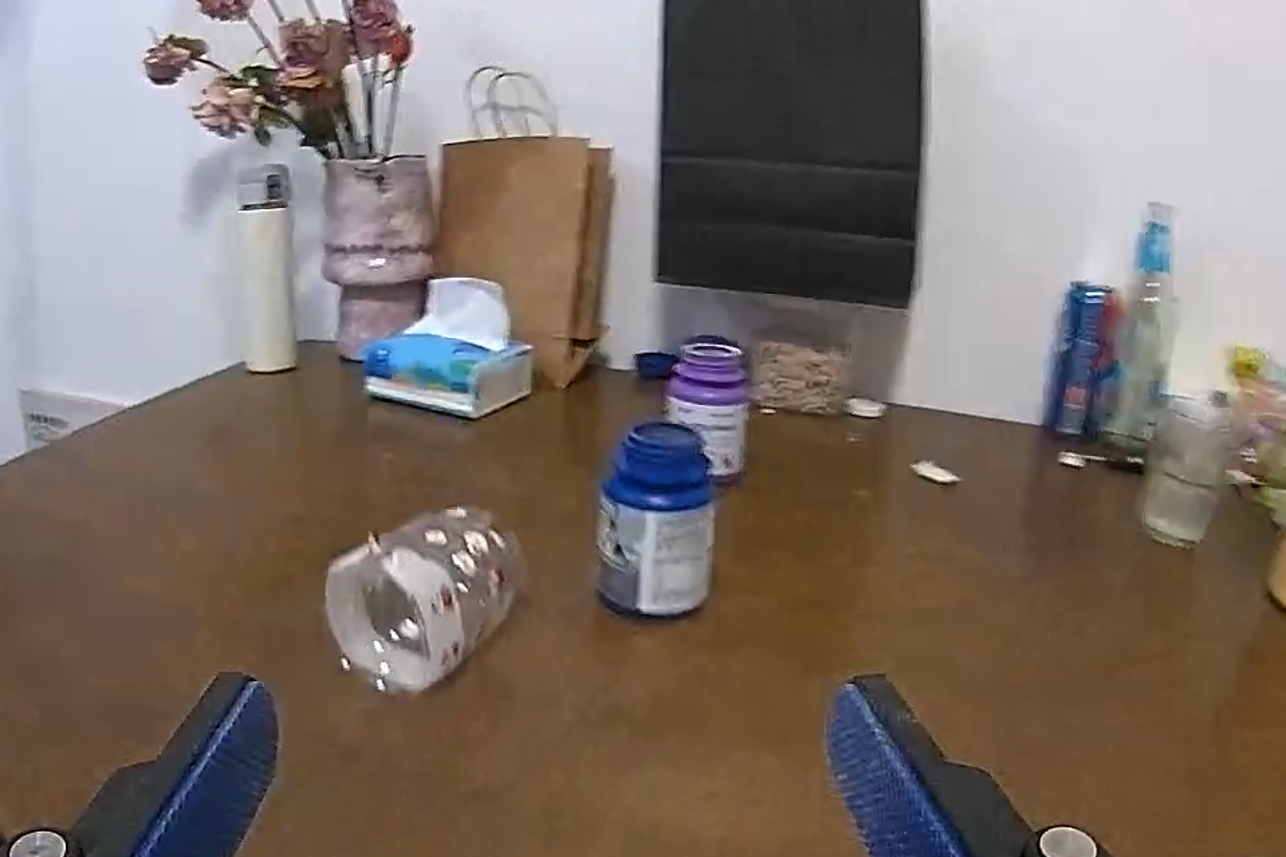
1. Tell me whether the white label seen at [657, 558] needs to go down or up in the image to reach the flower vase seen at [381, 224].
[A] down
[B] up
[B] up
2. hey, in this photo is the purple jar seen at [710, 388] on the left or right side of the flower vase seen at [381, 224]?
[A] left
[B] right
[B] right
3. From what you can see, is the white label seen at [657, 558] narrow enough to fit between fingers opened to 0.034 m?
[A] No
[B] Yes
[A] No
